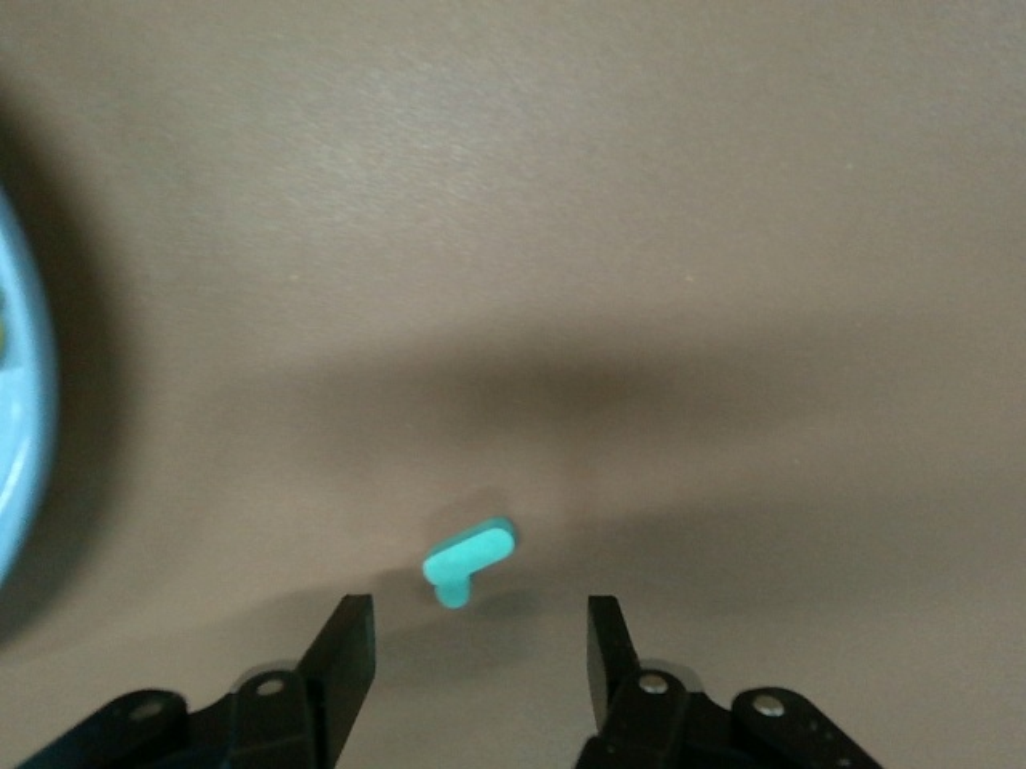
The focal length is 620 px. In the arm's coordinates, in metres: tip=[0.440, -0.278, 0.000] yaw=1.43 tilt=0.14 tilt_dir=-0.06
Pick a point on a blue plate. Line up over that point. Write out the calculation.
Blue plate: pixel (26, 345)
Spot straight below the gripper: (480, 604)
Offset right in the image ≈ -0.090 m
Offset up in the image ≈ 0.080 m
Image right, in the arm's axes = (cos(yaw), sin(yaw)) = (cos(1.43), sin(1.43)) = (0.140, 0.990)
Image up, in the arm's axes = (-sin(yaw), cos(yaw)) = (-0.990, 0.140)
Move = offset right × image right + offset up × image up = -0.090 × (0.140, 0.990) + 0.080 × (-0.990, 0.140) = (-0.092, -0.078) m
Target = tip + move = (0.440, -0.278) + (-0.092, -0.078) = (0.348, -0.356) m
Distance to move = √((-0.092)² + (-0.078)²) = 0.121 m
Lined up before moving (within 0.02 m)? 0.121 ≥ 0.02, so no
